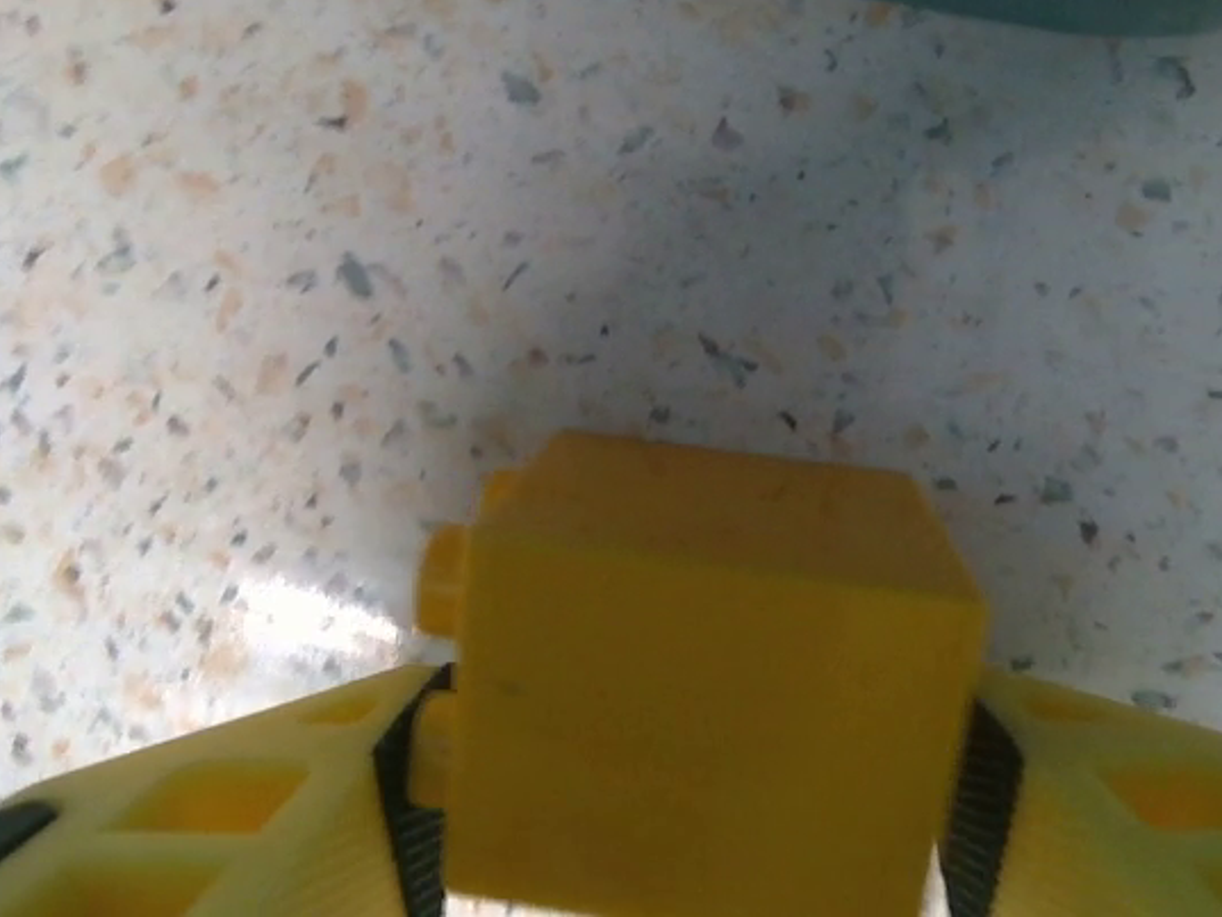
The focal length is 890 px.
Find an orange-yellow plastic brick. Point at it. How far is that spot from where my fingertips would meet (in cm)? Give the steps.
Where the fingertips would meet: pixel (692, 711), depth ≈ 9.3 cm
Orange-yellow plastic brick: pixel (717, 667), depth ≈ 6.9 cm
Forward = object depth - fingertip depth = 6.9 - 9.3 = -2.4 cm
Right of the fingertips ≈ 0.2 cm
Down from the fingertips ≈ -1.2 cm
Straight-line distance = √(forward² + right² + down²) = √((-2.4)² + 0.2² + (-1.2)²) = 2.7 cm
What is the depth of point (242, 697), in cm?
10.5
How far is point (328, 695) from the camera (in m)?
0.081
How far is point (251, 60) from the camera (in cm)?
9.1
